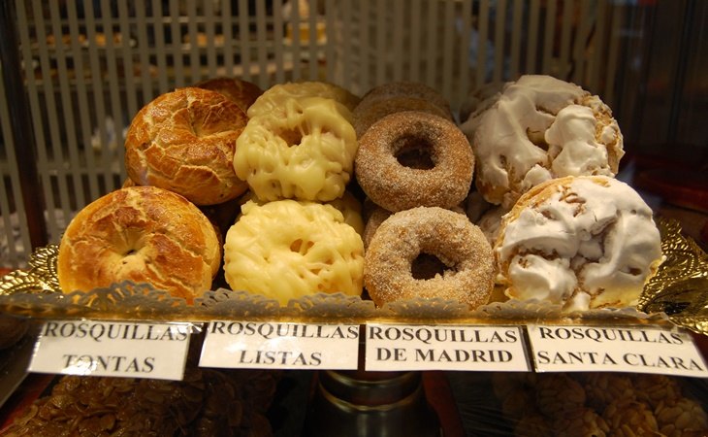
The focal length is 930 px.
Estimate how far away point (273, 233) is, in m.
0.571
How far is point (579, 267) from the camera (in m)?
0.543
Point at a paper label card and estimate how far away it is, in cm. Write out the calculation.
Location: (112, 350)
Edge pixels: (36, 348), (185, 350)
Size in the image = sqrt((185 - 36)**2 + (350 - 348)**2) = 149 px
Physical size ~ 8.0 cm
Depth = focal length * physical size / size in the image = 930 * 8.0 / 149 = 49.9 cm
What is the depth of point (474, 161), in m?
0.611
